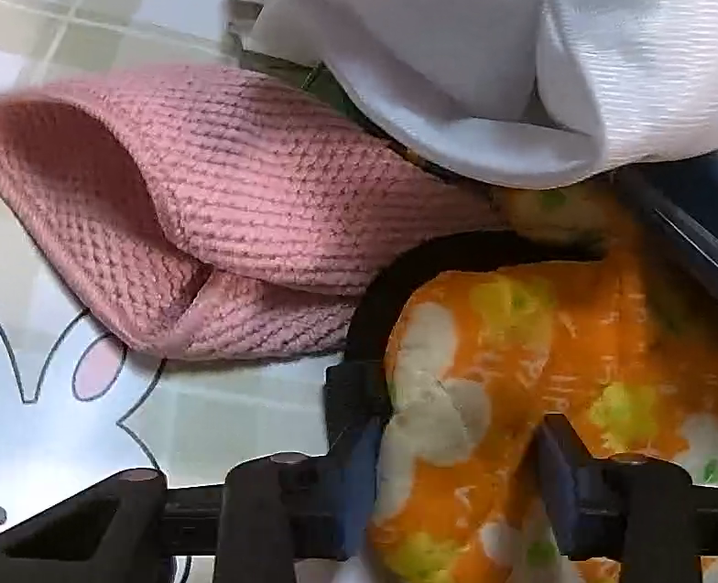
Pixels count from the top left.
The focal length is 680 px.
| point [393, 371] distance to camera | 0.152 m |
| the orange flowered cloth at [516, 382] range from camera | 0.145 m |
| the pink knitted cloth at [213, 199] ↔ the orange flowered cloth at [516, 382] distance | 0.081 m |
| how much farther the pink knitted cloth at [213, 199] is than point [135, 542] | 0.080 m |
